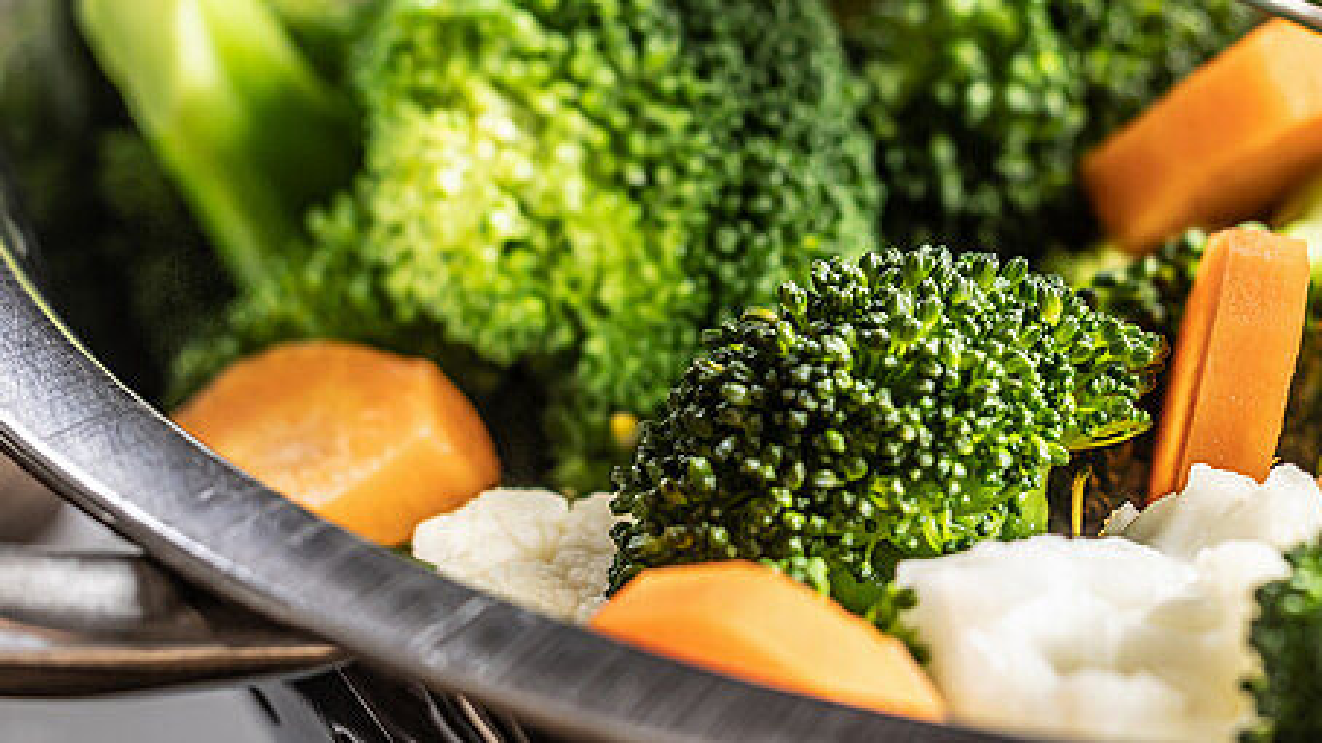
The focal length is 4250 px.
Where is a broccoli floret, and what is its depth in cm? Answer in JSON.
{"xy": [575, 170], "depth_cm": 34.5}
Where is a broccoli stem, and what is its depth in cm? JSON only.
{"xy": [211, 71], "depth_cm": 36.9}
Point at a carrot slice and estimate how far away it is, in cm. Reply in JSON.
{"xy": [1250, 129], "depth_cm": 34.2}
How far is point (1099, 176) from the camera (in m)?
0.354
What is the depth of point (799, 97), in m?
0.351
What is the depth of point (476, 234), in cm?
34.4
